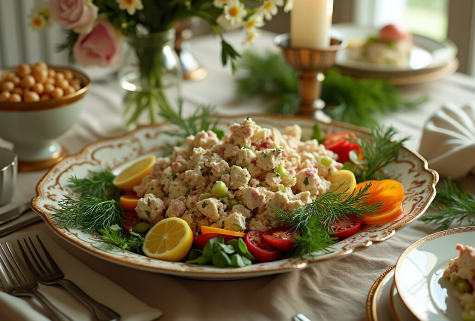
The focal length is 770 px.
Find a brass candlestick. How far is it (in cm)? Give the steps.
Position in the image: (311, 72)
Edge pixels: (288, 34), (318, 119)
Size in pixels = sqrt((318 - 288)^2 + (119 - 34)^2) = 90 px
Physical size ≈ 12.8 cm
Depth = focal length * physical size / size in pixels = 770 * 12.8 / 90 = 109.5 cm
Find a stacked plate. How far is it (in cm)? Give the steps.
Position in the image: (418, 63)
Edge pixels: (340, 51), (458, 65)
Size in pixels = sqrt((458 - 340)^2 + (65 - 51)^2) = 119 px
Physical size ≈ 19.2 cm
Depth = focal length * physical size / size in pixels = 770 * 19.2 / 119 = 124.2 cm
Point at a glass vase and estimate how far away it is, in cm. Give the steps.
Position in the image: (150, 78)
Edge pixels: (134, 128), (159, 33)
Size in pixels = sqrt((159 - 134)^2 + (128 - 33)^2) = 98 px
Physical size ≈ 14.1 cm
Depth = focal length * physical size / size in pixels = 770 * 14.1 / 98 = 110.8 cm
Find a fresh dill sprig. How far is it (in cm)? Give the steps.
Position in the image: (324, 218)
Edge pixels: (295, 229), (368, 194)
Size in pixels = sqrt((368 - 295)^2 + (229 - 194)^2) = 81 px
Physical size ≈ 8.6 cm
Depth = focal length * physical size / size in pixels = 770 * 8.6 / 81 = 81.8 cm
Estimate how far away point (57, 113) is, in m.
0.990
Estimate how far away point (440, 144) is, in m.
0.979
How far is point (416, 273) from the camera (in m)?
0.753
